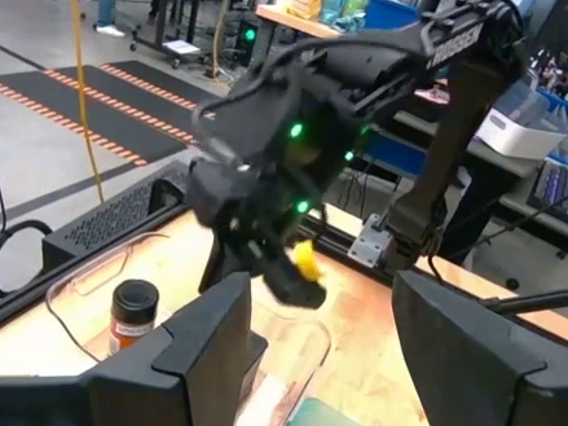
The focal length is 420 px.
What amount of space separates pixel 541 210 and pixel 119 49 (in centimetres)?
430.2

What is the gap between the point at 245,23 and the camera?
499.7cm

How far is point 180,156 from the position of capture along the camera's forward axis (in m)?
2.763

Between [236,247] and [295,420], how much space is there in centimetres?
18.4

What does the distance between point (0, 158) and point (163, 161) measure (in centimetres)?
87.2

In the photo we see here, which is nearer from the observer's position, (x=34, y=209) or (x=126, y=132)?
(x=34, y=209)

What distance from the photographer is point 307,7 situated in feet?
7.205

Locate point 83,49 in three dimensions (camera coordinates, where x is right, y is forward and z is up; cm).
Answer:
(-189.4, 394.2, 153.6)

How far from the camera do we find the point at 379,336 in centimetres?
61.8

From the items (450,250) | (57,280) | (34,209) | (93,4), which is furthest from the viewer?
(93,4)

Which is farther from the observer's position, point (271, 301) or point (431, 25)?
point (271, 301)

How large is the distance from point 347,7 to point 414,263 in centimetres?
192.7

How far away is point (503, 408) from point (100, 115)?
3.234m

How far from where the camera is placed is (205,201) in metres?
0.333

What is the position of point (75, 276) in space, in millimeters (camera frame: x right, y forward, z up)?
(-275, 544, -84)

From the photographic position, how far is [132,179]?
2378 millimetres

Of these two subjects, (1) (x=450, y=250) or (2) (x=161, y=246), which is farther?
(1) (x=450, y=250)

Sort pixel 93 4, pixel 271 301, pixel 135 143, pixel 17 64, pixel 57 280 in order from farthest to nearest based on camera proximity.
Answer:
pixel 93 4, pixel 17 64, pixel 135 143, pixel 271 301, pixel 57 280

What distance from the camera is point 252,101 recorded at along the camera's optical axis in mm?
300

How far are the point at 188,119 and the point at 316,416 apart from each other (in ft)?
10.244

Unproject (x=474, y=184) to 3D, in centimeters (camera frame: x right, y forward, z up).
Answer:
(50.6, 112.2, 7.5)

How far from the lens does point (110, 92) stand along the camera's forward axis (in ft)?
10.895

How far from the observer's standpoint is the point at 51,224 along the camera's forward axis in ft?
6.096
